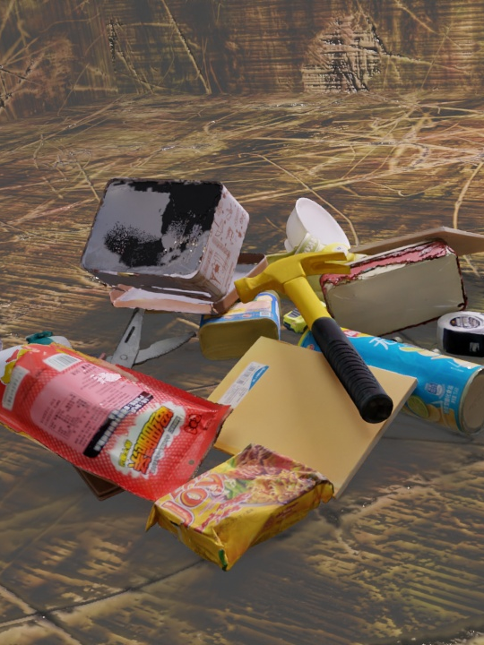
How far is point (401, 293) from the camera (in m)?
0.961
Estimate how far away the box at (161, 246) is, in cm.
104.1
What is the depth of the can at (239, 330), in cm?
101.8
